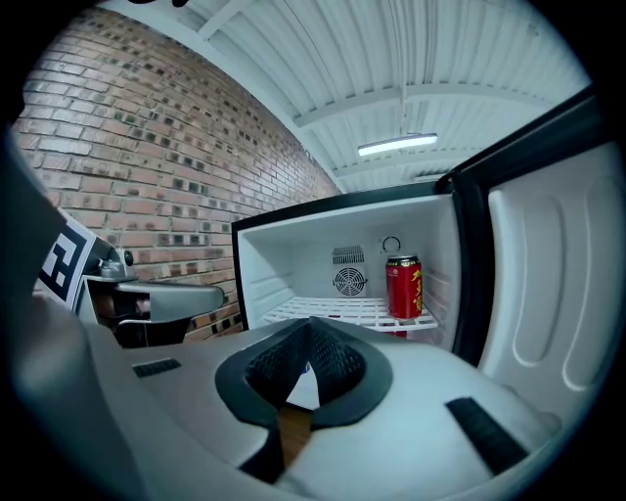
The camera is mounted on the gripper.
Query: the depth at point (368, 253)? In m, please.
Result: roughly 0.386 metres
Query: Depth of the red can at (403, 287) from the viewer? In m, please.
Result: roughly 0.223 metres
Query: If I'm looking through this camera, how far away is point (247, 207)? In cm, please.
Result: roughly 82.0 centimetres
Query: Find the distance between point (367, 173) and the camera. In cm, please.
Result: roughly 292.1 centimetres
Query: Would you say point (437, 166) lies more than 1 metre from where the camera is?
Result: yep
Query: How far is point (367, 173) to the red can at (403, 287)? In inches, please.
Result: roughly 131.5 inches
